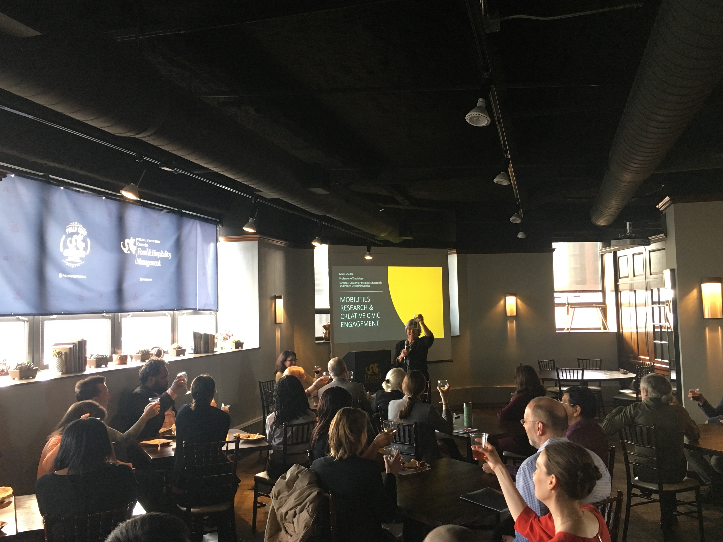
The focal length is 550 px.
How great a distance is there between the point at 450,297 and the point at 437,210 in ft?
5.92

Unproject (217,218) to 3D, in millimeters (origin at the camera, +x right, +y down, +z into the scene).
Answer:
(-2194, -803, 8385)

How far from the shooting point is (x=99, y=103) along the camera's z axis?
9.90 ft

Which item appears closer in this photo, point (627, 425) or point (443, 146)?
point (627, 425)

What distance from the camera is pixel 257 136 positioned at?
5.00m

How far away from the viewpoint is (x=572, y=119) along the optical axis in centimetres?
653

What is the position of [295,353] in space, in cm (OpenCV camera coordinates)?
(-105, 132, 881)

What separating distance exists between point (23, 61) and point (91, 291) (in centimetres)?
368

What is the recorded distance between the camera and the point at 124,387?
18.6 feet

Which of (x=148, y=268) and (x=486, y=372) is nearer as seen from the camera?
(x=148, y=268)

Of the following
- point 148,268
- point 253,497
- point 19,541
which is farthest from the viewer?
point 148,268

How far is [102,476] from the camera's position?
2927 mm

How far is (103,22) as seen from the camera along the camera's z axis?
3.82 meters

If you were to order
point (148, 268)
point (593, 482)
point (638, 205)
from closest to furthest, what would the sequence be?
point (593, 482)
point (148, 268)
point (638, 205)

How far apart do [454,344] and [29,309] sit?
25.8 feet

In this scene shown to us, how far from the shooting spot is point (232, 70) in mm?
4698

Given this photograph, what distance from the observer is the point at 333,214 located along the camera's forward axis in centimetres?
727

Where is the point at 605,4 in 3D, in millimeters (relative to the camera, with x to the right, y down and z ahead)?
(1734, -1899, 3908)

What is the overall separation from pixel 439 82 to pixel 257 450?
525cm

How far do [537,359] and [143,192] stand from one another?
26.3ft

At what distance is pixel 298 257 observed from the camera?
9.79m

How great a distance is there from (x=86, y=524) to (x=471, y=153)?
6.63 meters

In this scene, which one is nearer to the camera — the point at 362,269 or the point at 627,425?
the point at 627,425
